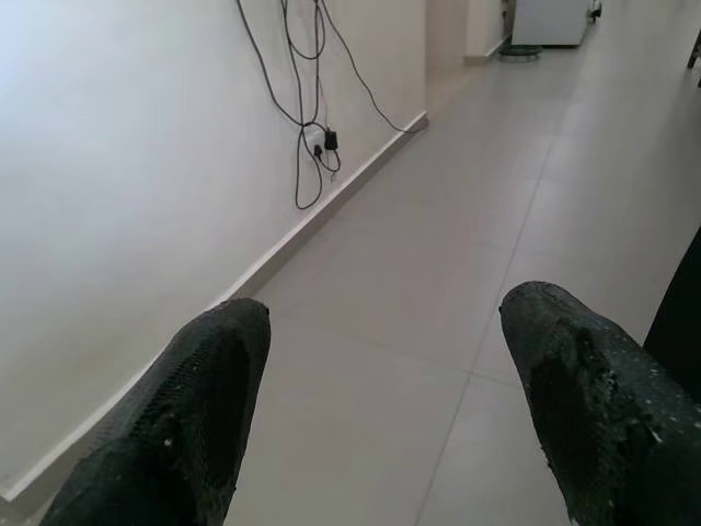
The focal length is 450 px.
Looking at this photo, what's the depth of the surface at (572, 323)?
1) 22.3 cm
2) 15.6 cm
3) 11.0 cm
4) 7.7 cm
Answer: 4
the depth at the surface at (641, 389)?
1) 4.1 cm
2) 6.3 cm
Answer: 2
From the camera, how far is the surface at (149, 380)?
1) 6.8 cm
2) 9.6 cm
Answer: 1
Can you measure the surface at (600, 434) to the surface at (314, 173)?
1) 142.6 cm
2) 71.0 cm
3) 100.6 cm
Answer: 1
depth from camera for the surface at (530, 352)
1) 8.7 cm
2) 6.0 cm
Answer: 1
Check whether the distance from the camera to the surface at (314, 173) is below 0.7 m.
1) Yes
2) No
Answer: 2
